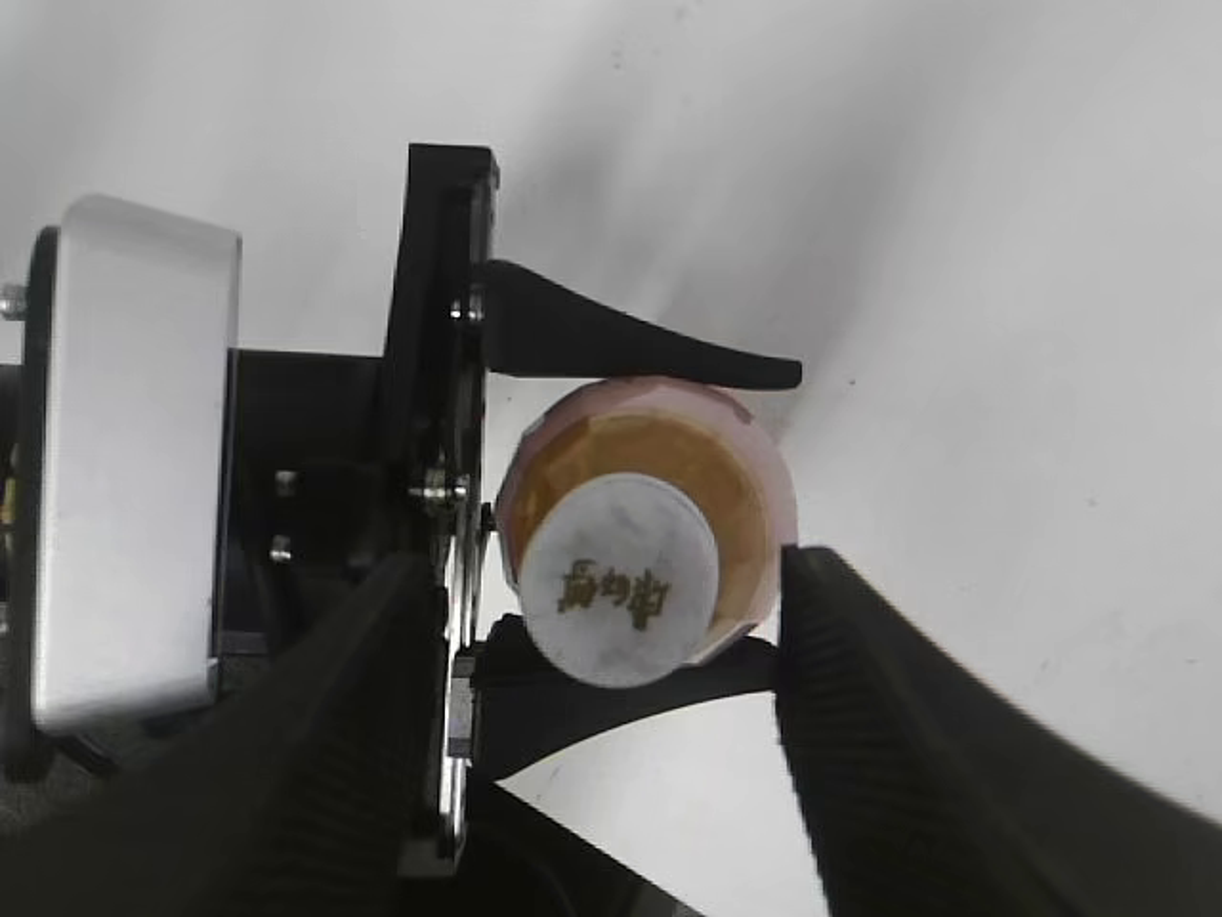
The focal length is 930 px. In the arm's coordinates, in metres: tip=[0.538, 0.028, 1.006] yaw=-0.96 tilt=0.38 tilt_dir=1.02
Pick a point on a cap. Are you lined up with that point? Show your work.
Cap: at (621, 589)
Spot straight below the gripper: (617, 597)
Gap right in the image ≈ 0.001 m
Gap up in the image ≈ 0.001 m
Image right, in the arm's axes = (cos(yaw), sin(yaw)) = (cos(-0.96), sin(-0.96)) = (0.574, -0.819)
Image up, in the arm's axes = (-sin(yaw), cos(yaw)) = (0.819, 0.574)
Move = gap right × image right + gap up × image up = 0.001 × (0.574, -0.819) + 0.001 × (0.819, 0.574) = (0.001, 0.000) m
New position = tip + move = (0.538, 0.028) + (0.001, 0.000) = (0.539, 0.028) m
Length of the move = √(0.001² + 0.000²) = 0.001 m
Lined up (within 0.02 m)? 0.001 < 0.02, so yes
